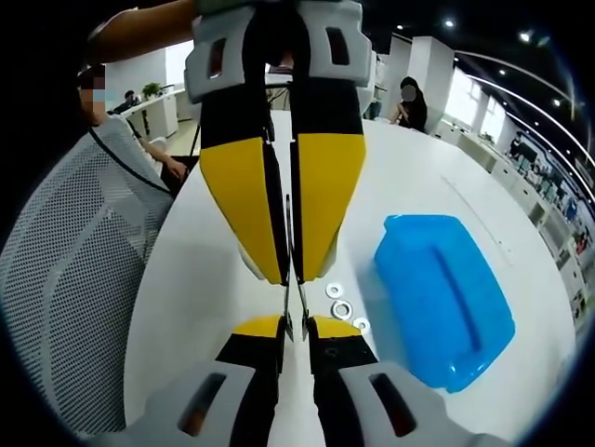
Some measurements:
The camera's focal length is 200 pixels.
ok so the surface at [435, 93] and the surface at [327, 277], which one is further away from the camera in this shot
The surface at [435, 93].
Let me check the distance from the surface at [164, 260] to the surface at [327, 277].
17.5cm.
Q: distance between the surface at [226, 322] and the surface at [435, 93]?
485.8cm.
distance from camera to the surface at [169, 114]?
234.0cm.
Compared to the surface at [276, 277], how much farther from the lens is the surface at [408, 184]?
27.4cm.
